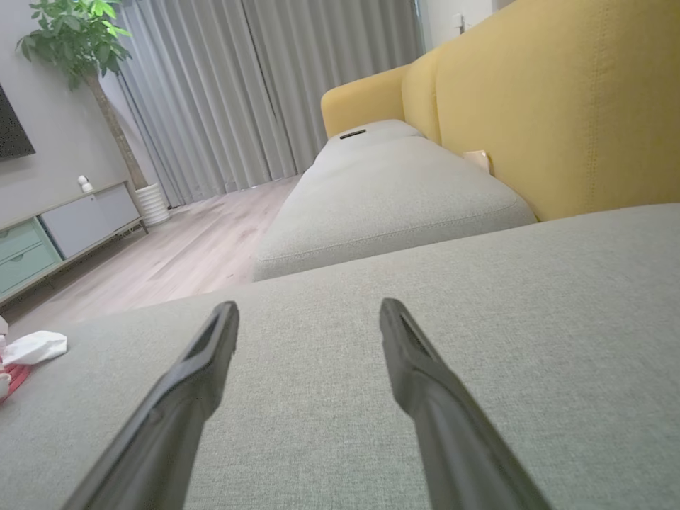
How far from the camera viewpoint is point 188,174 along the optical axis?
398.3 cm

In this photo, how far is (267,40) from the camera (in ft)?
11.281

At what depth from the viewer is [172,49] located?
3.481 meters

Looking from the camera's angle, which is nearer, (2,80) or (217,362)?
(217,362)

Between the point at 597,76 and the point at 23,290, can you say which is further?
the point at 23,290

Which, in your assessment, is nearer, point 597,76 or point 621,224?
point 621,224

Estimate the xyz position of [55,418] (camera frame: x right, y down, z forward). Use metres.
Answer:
(-0.275, 0.158, 0.295)

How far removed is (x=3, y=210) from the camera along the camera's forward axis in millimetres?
2134

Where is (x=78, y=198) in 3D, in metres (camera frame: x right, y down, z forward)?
(-1.873, -0.412, 2.334)

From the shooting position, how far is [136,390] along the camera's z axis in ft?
0.997

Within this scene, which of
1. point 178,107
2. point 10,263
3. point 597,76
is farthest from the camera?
point 178,107

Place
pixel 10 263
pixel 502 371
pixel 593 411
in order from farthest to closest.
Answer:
pixel 10 263 → pixel 502 371 → pixel 593 411

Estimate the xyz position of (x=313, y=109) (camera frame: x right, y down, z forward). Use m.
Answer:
(-0.282, -1.491, 3.691)

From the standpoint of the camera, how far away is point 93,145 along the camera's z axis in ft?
10.060

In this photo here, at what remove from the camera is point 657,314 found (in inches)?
10.31

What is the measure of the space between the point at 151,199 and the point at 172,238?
916 mm

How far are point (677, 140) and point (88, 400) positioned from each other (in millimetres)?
792

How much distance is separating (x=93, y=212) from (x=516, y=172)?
278.4cm

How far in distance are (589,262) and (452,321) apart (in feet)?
0.503

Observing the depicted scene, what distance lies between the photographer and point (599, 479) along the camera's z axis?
170 mm

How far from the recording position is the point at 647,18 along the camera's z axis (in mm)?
470

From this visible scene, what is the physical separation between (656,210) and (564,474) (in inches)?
15.90

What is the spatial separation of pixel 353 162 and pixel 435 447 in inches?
47.47
